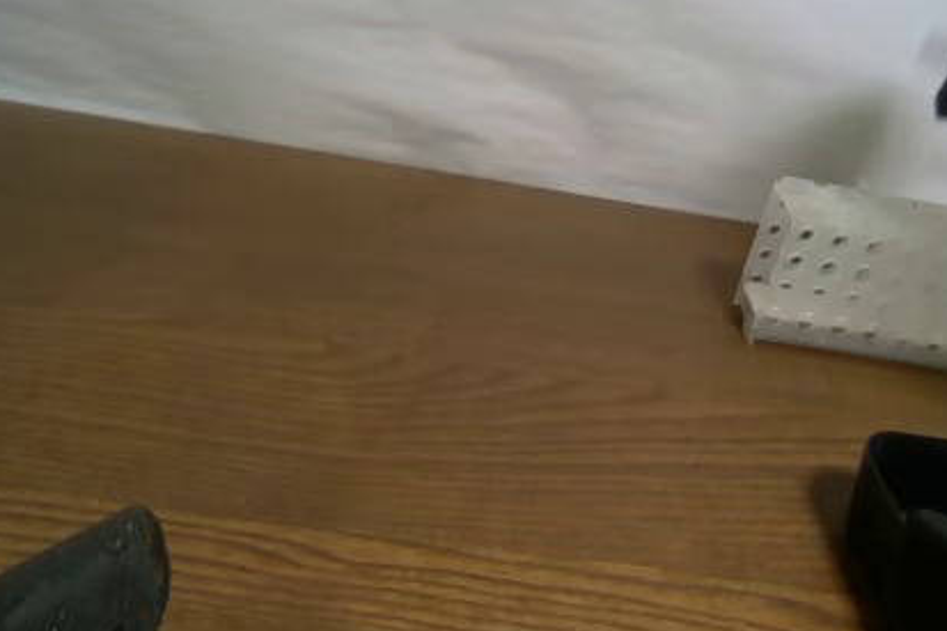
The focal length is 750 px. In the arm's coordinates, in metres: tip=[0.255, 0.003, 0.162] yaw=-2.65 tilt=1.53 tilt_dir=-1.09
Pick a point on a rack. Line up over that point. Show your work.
Rack: pixel (902, 281)
Spot straight below the gripper: below the image
Gap right in the image ≈ 0.238 m
Gap up in the image ≈ 0.357 m
Image right, in the arm's axes = (cos(yaw), sin(yaw)) = (cos(-2.65), sin(-2.65)) = (-0.882, -0.472)
Image up, in the arm's axes = (-sin(yaw), cos(yaw)) = (0.472, -0.882)
Move = gap right × image right + gap up × image up = 0.238 × (-0.882, -0.472) + 0.357 × (0.472, -0.882) = (-0.041, -0.427) m
Goal = tip + move = (0.255, 0.003) + (-0.041, -0.427) = (0.214, -0.424) m
Length of the move = √((-0.041)² + (-0.427)²) = 0.429 m
Lined up before moving (within 0.02 m)? 0.429 ≥ 0.02, so no
